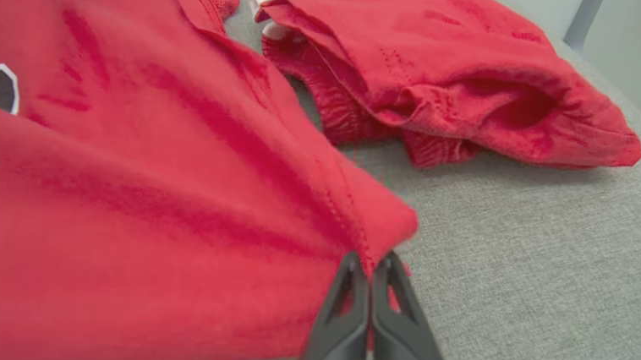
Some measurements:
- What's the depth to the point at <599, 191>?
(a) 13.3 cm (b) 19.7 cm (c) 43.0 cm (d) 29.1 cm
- (b) 19.7 cm
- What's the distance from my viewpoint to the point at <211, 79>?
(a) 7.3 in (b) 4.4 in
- (a) 7.3 in
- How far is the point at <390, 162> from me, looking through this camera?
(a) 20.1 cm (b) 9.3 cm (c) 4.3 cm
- (a) 20.1 cm
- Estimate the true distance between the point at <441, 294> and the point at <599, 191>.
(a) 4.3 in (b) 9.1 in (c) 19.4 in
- (a) 4.3 in
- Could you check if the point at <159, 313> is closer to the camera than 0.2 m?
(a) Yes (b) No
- (a) Yes
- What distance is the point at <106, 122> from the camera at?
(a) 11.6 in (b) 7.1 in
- (b) 7.1 in
